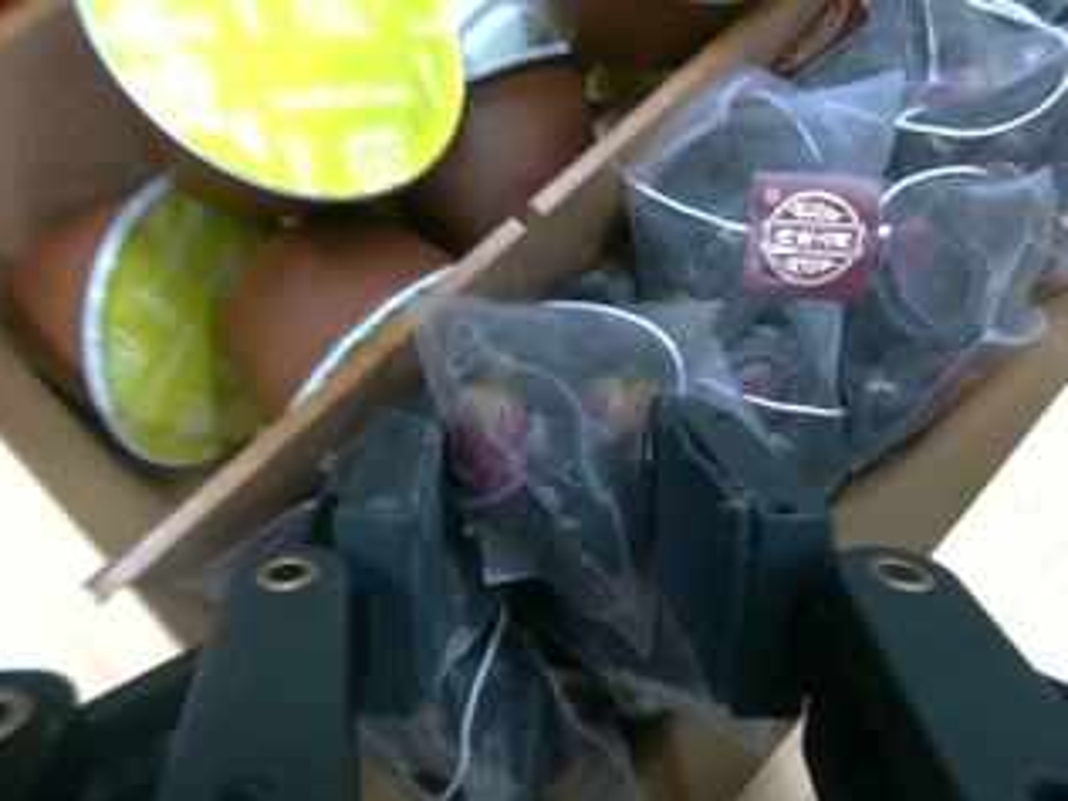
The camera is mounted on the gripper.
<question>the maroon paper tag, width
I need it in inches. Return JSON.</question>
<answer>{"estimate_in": 0.8}</answer>
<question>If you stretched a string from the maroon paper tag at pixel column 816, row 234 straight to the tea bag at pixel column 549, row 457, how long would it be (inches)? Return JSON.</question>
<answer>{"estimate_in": 2.5}</answer>
